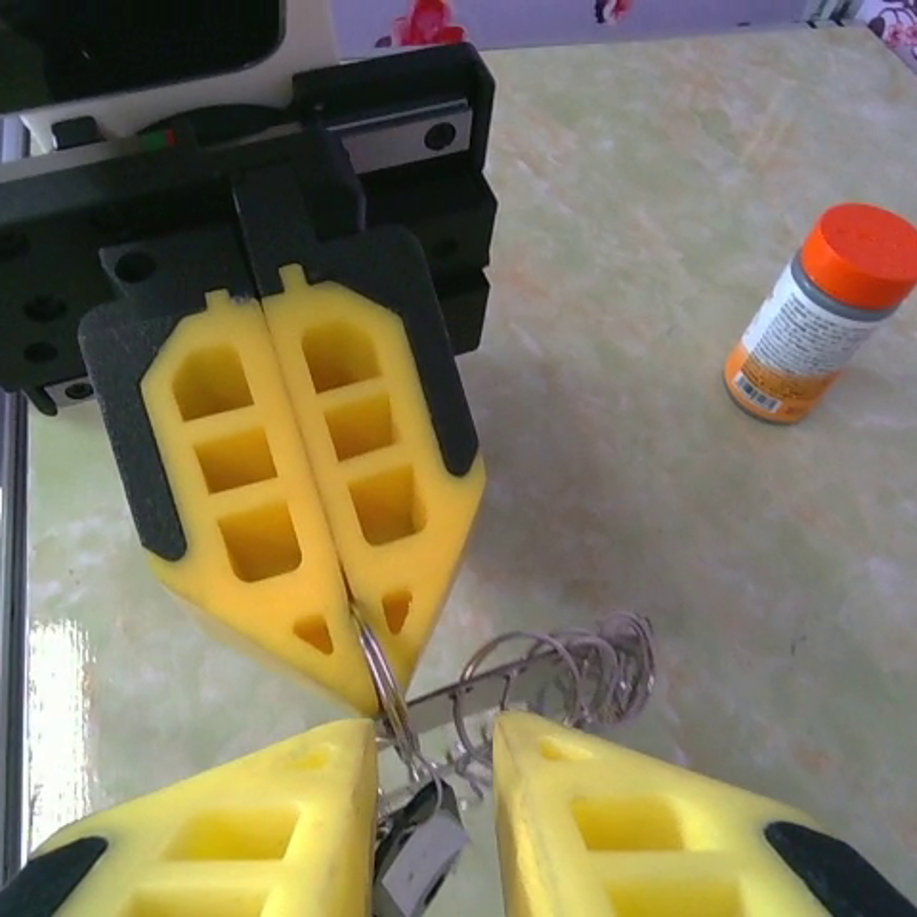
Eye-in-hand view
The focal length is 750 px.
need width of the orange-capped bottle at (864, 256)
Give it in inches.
roughly 1.9 inches
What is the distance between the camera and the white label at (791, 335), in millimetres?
Around 360 millimetres.
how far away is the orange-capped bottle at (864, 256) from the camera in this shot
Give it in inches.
The camera is 12.8 inches from the orange-capped bottle at (864, 256).
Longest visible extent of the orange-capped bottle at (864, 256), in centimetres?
It's 11.5 centimetres long.
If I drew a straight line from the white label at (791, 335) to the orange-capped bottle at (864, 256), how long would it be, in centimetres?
It comes to 4.8 centimetres.
